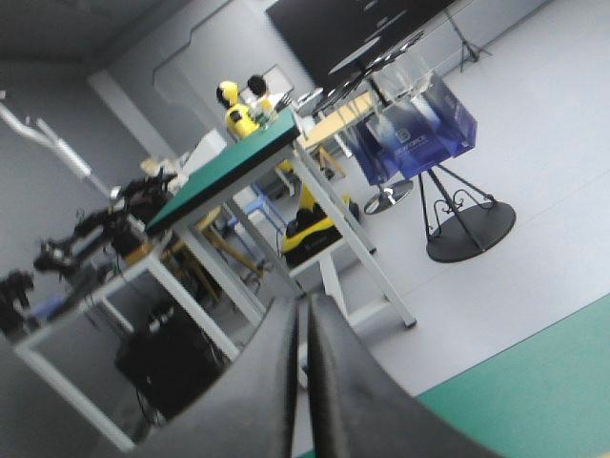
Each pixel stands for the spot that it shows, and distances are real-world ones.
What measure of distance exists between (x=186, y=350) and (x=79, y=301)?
0.585 m

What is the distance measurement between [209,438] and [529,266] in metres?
2.495

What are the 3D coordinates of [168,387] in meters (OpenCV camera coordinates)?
(-0.704, 0.963, 2.509)

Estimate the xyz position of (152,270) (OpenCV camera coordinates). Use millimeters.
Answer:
(-690, 301, 2195)

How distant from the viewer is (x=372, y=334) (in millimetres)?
2673

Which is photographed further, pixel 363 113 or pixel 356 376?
pixel 363 113

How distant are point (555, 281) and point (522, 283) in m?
0.149

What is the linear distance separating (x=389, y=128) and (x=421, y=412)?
279.1 centimetres

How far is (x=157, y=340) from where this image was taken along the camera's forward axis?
244.4 cm

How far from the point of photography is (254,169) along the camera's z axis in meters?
2.094

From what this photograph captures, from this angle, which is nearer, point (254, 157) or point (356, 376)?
point (356, 376)

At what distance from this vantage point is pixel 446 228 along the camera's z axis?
10.413 ft

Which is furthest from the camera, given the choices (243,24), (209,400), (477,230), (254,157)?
(243,24)

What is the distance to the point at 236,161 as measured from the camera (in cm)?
222.9

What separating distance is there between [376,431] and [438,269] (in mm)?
2862

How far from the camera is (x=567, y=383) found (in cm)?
50.8

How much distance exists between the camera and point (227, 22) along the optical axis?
5814mm

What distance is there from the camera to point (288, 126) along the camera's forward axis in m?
2.180

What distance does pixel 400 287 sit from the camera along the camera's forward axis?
2.891 metres

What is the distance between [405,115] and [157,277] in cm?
161.3

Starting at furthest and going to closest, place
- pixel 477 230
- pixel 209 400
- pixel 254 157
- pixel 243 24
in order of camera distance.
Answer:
pixel 243 24 > pixel 477 230 > pixel 254 157 > pixel 209 400

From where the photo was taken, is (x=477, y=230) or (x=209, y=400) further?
(x=477, y=230)

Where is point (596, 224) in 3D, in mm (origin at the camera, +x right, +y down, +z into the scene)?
(1378, 89, 2229)
